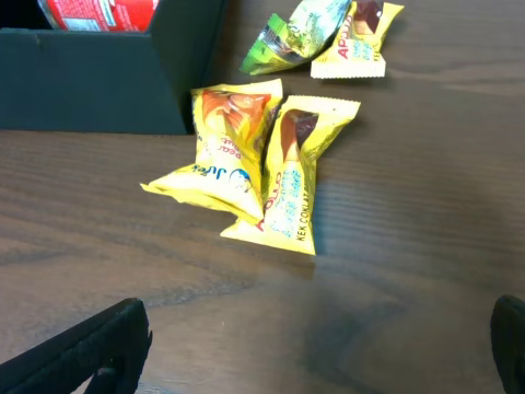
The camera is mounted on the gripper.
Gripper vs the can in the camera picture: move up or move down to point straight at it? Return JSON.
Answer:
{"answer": "up"}
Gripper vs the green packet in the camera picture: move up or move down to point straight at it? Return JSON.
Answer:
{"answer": "up"}
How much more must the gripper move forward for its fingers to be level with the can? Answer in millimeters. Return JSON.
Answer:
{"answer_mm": 166}
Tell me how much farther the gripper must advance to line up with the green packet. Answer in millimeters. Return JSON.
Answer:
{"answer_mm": 209}
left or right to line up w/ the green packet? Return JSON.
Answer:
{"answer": "left"}
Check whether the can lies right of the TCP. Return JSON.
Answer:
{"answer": false}
